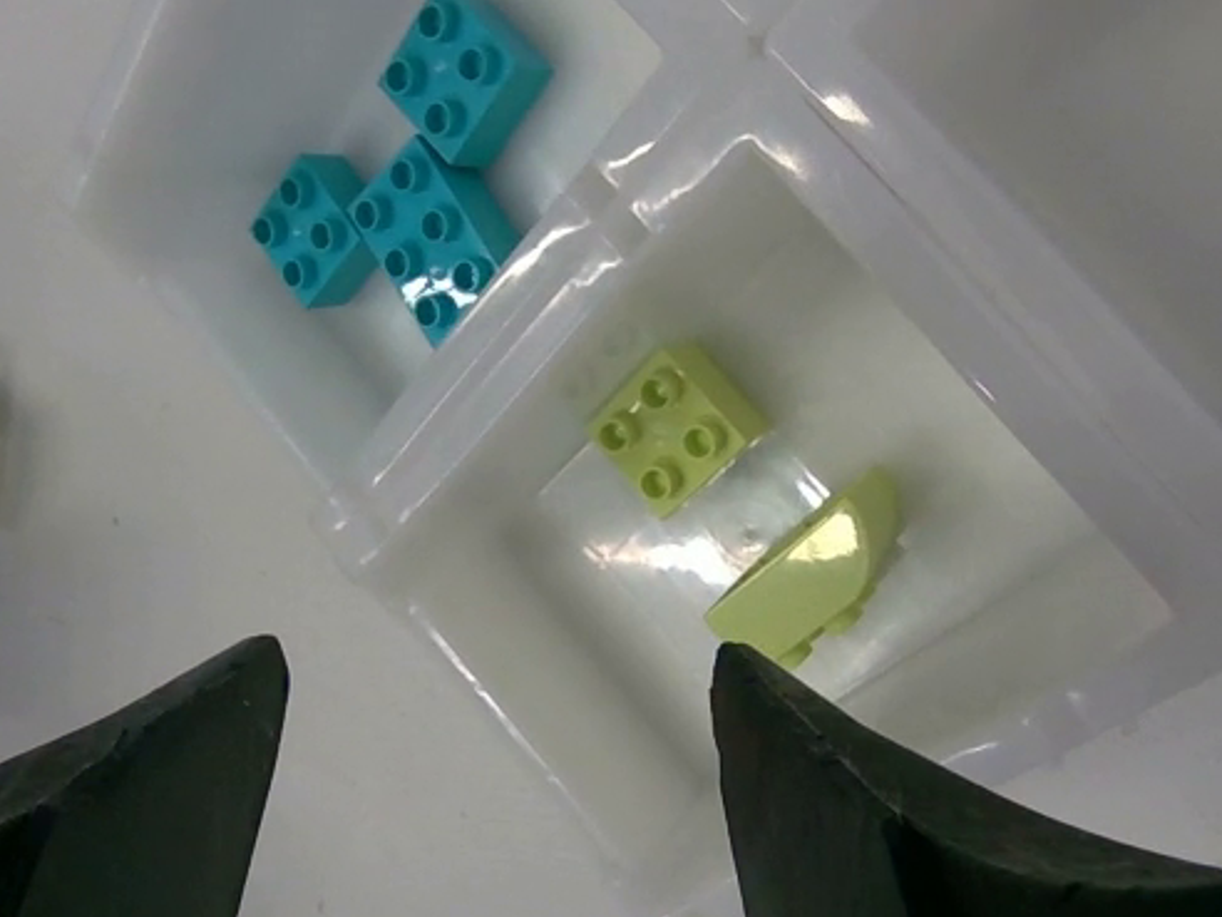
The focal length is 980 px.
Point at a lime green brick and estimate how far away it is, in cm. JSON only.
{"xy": [676, 421], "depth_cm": 23.7}
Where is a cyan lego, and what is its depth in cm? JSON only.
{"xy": [468, 75], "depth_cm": 23.8}
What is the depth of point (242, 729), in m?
0.129
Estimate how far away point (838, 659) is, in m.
0.251
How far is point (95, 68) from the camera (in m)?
0.330
